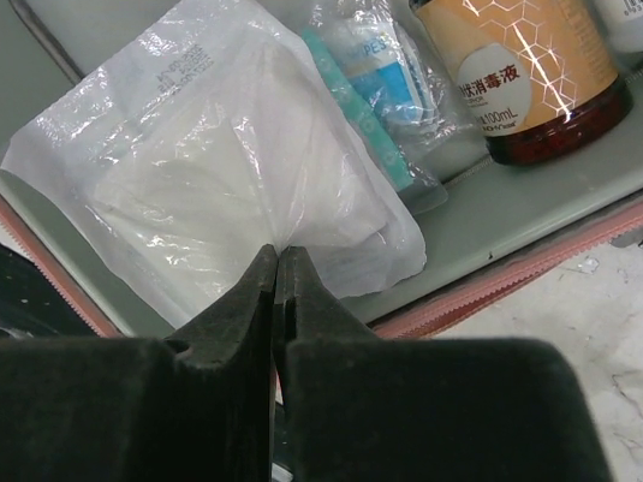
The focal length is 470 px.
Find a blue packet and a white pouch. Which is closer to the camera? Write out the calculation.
Blue packet: at (380, 73), depth ≈ 17.1 cm
White pouch: at (218, 182), depth ≈ 13.7 cm
Comparison: 13.7 < 17.1
Answer: white pouch
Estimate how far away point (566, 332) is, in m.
0.213
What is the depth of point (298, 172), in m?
0.134
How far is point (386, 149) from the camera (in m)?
0.171
